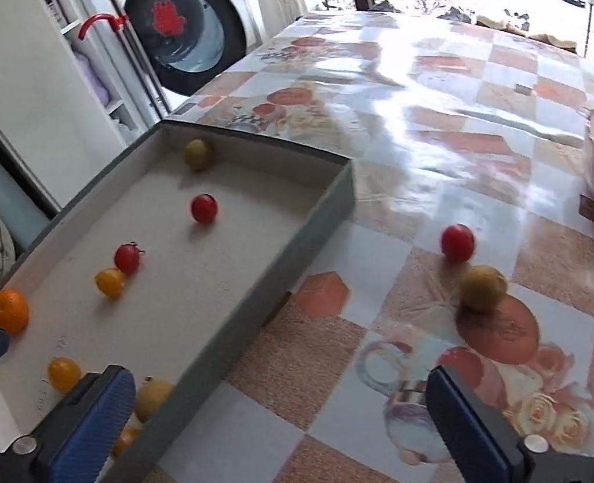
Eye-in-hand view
Input: Next: the green-yellow fruit seen at 483,287 or the surface at 414,2, which is closer to the camera?
Output: The green-yellow fruit seen at 483,287
Input: Estimate the camera's range to the red fruit seen at 456,242. Report lengths in centimeters. No need to be exact.
Output: 19 centimeters
Input: From where the camera sits, does the surface at 382,10 lie nearer than the shallow grey tray seen at 288,255? Answer yes or no.
Output: No
Input: What's the depth of the surface at 132,422 in this frame in centimeters? No need to be exact.
Output: 17 centimeters
Input: Depth of the surface at 60,141 minus depth of the surface at 430,215 in centimeters? No need to be exact.
Output: 49 centimeters
Input: Compared with the surface at 88,144, is the surface at 493,431 farther from the camera? Answer yes or no.
Output: No
Input: Tell me how far it is between the red fruit seen at 456,242 and the shallow grey tray seen at 288,255. Report lengths in centimeters. No need to be exact.
Output: 10 centimeters
